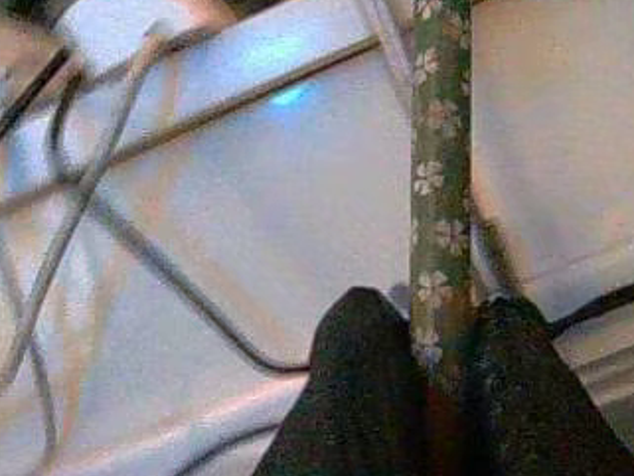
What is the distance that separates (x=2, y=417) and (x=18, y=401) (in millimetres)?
16

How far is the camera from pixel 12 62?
0.475 m

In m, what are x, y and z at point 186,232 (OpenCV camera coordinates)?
(-0.075, -0.003, 0.469)

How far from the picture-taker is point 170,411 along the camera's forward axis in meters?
0.496

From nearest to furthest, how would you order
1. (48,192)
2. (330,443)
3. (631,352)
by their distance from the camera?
(330,443) → (631,352) → (48,192)

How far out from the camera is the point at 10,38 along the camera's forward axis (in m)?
0.485

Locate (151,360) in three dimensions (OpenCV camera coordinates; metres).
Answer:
(-0.100, 0.075, 0.488)

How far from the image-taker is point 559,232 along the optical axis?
46.5 cm

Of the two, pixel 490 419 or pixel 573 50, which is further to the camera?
pixel 573 50

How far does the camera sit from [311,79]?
452mm

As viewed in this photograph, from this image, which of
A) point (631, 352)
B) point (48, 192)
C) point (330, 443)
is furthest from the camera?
point (48, 192)

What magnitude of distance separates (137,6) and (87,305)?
0.174 metres

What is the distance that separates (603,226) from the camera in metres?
0.462

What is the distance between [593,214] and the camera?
0.461 metres

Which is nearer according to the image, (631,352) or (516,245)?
(631,352)

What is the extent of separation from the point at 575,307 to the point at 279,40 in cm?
22.9

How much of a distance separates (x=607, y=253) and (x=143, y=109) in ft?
0.919

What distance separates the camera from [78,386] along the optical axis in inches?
19.44

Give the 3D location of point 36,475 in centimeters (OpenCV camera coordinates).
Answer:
(-17.7, 15.1, 51.1)

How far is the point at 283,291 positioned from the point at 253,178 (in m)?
0.068

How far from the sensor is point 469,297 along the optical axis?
0.088 metres

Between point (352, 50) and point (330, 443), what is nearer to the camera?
point (330, 443)

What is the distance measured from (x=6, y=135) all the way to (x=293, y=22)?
0.557 ft
